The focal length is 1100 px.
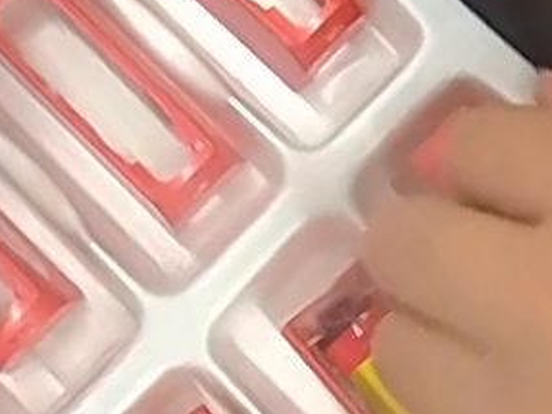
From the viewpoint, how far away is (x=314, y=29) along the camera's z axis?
26.6cm

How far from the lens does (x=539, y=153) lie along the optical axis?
0.668ft

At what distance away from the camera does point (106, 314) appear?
0.288 metres

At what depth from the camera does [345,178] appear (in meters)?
0.270

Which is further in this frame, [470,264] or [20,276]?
[20,276]

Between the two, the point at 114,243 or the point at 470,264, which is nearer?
the point at 470,264

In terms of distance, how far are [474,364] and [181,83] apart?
0.378ft

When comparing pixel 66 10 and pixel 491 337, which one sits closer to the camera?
pixel 491 337

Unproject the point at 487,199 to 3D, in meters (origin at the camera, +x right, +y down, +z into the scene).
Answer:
(0.039, -0.002, 0.206)

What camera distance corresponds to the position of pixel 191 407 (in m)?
0.282

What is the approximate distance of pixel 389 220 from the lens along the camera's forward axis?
0.222 meters

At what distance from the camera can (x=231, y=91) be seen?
0.273 m

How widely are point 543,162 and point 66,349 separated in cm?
14.2

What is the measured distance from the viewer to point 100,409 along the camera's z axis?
266 mm

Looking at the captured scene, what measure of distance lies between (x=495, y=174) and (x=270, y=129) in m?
0.076

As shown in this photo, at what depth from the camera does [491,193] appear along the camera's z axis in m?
0.206

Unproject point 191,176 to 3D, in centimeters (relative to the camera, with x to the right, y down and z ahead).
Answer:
(-2.0, -0.7, 26.4)

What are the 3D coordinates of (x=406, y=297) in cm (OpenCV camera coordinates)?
(2.5, 1.7, 21.5)

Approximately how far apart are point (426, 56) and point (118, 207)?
0.089m

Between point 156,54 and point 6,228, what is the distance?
0.058 meters
